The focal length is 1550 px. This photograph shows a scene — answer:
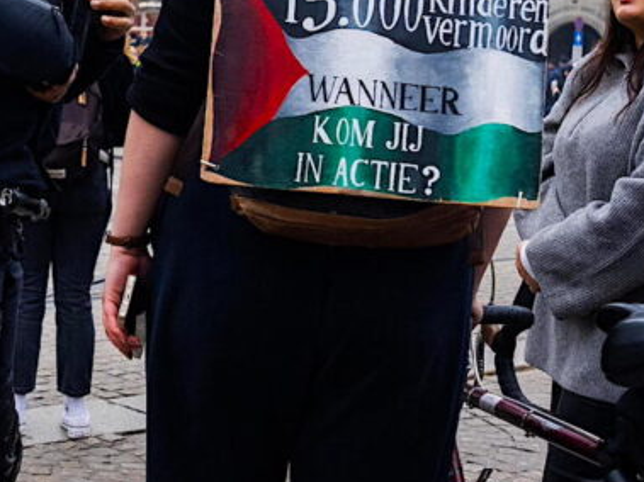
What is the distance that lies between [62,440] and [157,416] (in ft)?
10.1

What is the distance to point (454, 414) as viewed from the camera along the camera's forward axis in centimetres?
230

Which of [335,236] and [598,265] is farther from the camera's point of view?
[598,265]

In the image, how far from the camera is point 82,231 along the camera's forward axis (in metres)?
5.29

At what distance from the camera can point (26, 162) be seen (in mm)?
2879

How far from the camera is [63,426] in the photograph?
535cm

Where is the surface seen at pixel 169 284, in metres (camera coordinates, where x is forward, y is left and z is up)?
(2.19, 0.22, -0.06)

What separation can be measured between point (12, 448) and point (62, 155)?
209 centimetres

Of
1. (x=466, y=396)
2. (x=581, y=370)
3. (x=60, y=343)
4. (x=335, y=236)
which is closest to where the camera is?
(x=335, y=236)

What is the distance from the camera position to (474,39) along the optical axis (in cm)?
208

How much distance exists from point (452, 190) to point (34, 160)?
44.9 inches

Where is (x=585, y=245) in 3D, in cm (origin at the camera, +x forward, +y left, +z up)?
(352, -56, -1)

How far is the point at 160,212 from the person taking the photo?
88.6 inches

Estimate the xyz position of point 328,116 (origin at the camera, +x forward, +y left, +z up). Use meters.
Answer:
(2.03, -0.01, 0.16)

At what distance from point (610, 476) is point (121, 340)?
88 cm

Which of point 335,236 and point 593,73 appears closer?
point 335,236

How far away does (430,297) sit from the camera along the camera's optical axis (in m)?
2.17

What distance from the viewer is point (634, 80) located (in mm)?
3689

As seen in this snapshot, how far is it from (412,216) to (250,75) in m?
0.28

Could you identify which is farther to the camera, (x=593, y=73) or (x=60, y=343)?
(x=60, y=343)

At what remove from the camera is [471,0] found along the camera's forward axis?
81.2 inches

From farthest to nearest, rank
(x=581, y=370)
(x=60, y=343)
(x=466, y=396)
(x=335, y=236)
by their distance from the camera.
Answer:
(x=60, y=343) > (x=581, y=370) > (x=466, y=396) > (x=335, y=236)

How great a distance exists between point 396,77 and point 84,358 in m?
3.41
